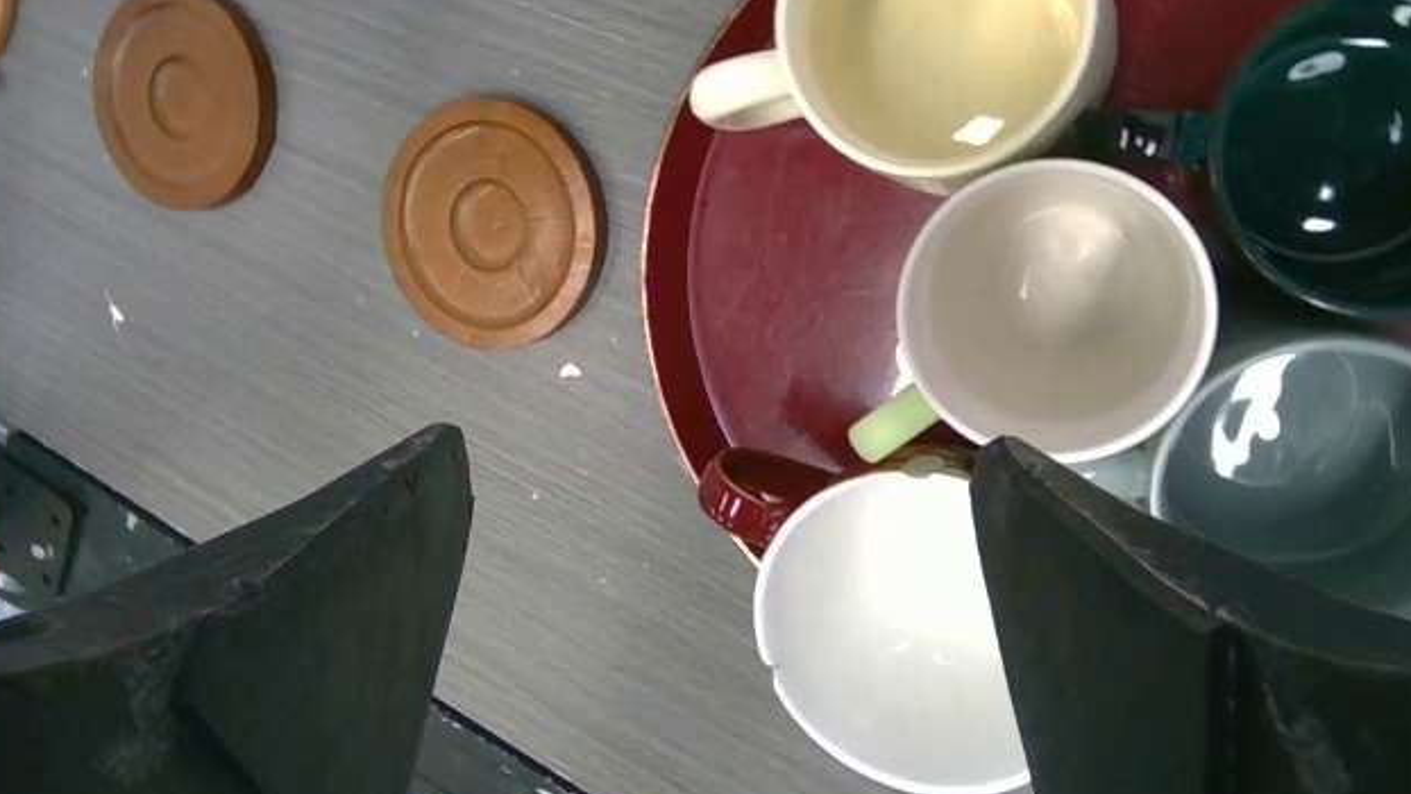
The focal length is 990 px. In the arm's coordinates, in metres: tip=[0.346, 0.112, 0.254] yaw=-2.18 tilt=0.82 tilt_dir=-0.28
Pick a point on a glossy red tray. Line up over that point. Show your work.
Glossy red tray: at (781, 230)
Going straight down, the gripper lands at: (935, 312)
Gap right in the image ≈ -0.061 m
Gap up in the image ≈ 0.032 m
Image right, in the arm's axes = (cos(yaw), sin(yaw)) = (cos(-2.18), sin(-2.18)) = (-0.572, -0.820)
Image up, in the arm's axes = (-sin(yaw), cos(yaw)) = (0.820, -0.572)
Move = gap right * image right + gap up * image up = -0.061 * (-0.572, -0.820) + 0.032 * (0.820, -0.572) = (0.061, 0.032) m
New position = tip + move = (0.346, 0.112) + (0.061, 0.032) = (0.407, 0.144) m
Distance to move = sqrt(0.061^2 + 0.032^2) = 0.069 m
Already lined up (within 0.02 m)? 0.069 >= 0.02, so no
